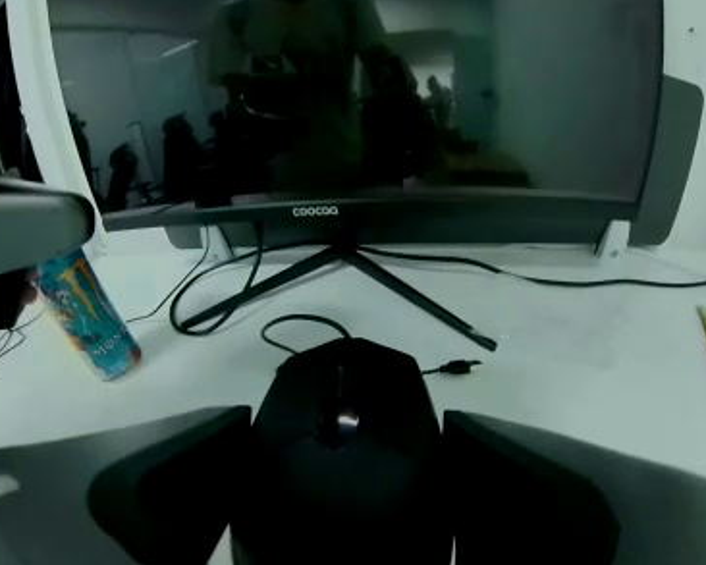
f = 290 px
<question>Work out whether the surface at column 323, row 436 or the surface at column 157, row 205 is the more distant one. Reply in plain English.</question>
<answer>Seen from the camera, of the surface at column 323, row 436 and the surface at column 157, row 205 the further one is the surface at column 157, row 205.</answer>
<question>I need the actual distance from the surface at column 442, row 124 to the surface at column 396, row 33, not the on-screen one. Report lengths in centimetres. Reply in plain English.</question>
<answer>The Euclidean distance from the surface at column 442, row 124 to the surface at column 396, row 33 measures 7.7 centimetres.</answer>
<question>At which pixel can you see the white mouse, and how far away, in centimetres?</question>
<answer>No white mouse in view, so I can't say.</answer>
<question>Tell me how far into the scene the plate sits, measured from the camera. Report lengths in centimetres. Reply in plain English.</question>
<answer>I can't see the plate here.</answer>
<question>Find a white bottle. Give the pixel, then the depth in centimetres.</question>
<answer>I can't find the white bottle in this picture.</answer>
